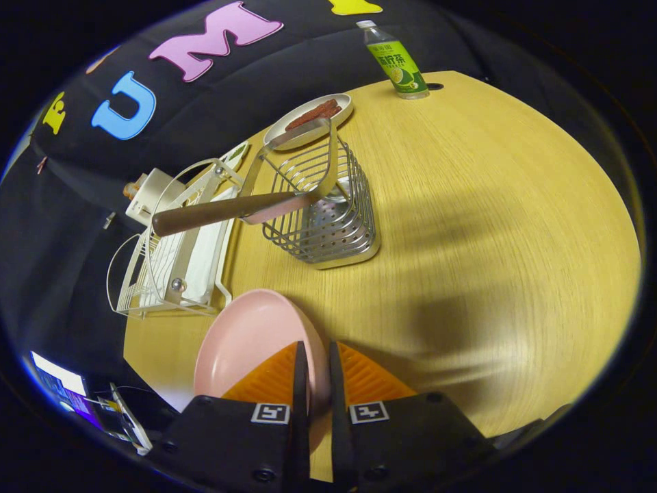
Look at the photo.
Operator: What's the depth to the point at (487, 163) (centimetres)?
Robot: 17.7 cm
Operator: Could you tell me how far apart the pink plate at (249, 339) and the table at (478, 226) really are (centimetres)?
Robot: 24.9 cm
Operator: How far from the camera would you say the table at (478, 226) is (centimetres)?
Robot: 15.8 cm
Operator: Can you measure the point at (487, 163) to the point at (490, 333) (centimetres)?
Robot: 18.9 cm
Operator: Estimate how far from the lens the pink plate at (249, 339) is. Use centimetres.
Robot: 20.3 cm
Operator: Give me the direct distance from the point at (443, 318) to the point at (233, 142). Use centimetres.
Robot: 79.0 cm
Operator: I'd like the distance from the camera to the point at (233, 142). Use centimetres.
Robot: 63.4 cm
